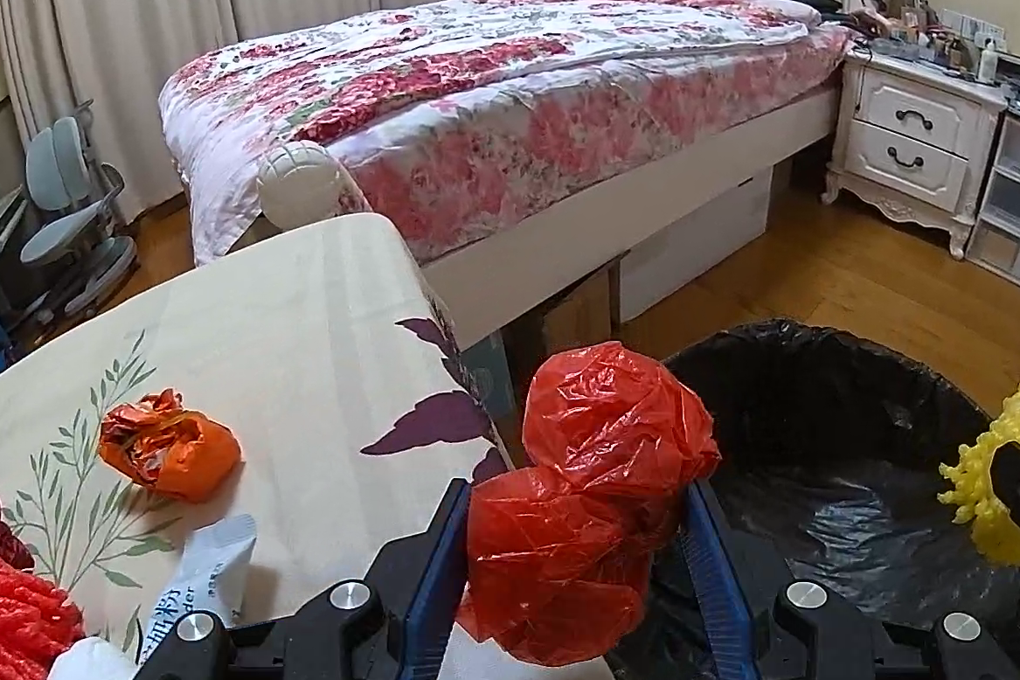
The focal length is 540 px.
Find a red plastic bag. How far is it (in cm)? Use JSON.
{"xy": [567, 535], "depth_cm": 9.7}
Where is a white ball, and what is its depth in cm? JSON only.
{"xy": [300, 180], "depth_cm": 46.7}
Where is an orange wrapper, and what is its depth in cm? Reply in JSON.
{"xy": [169, 448], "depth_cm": 15.4}
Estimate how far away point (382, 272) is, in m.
0.286
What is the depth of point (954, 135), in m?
1.219
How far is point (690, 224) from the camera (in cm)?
120.2
